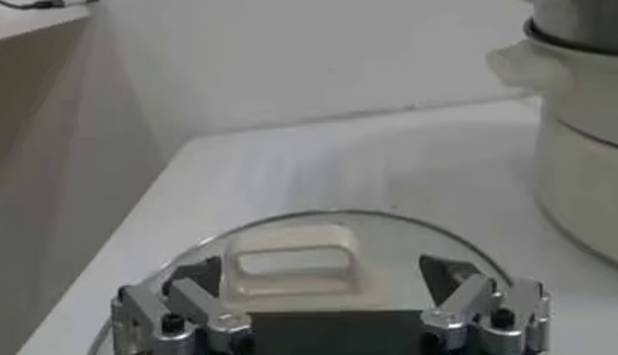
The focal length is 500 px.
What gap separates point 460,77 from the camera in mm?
677

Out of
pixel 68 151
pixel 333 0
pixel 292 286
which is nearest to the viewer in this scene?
pixel 292 286

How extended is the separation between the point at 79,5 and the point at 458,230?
56.0cm

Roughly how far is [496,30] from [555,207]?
355 millimetres

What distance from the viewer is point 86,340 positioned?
0.350 metres

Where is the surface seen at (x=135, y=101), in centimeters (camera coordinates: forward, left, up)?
(73.5, 26.2, 11.4)

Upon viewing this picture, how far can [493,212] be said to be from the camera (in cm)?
42.8

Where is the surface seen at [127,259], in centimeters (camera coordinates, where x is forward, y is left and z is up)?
(45.0, 16.5, -7.4)

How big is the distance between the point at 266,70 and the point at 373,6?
0.558ft

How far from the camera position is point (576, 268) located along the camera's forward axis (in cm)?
34.3

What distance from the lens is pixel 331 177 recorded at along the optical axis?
0.544 m

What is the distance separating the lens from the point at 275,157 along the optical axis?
2.034ft

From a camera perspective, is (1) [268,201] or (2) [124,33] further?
(2) [124,33]

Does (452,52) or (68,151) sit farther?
(68,151)

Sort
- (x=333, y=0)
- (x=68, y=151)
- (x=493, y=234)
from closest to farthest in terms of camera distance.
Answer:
(x=493, y=234) → (x=333, y=0) → (x=68, y=151)

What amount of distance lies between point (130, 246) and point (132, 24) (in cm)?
36.7

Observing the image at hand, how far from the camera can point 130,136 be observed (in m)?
0.759

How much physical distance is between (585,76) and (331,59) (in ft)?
1.374

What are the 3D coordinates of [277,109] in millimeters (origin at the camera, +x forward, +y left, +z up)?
(720, 47, 99)

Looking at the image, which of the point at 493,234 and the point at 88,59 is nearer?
the point at 493,234

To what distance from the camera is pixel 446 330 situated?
160mm

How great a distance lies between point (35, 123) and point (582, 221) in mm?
754

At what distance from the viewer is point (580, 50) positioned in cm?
29.5
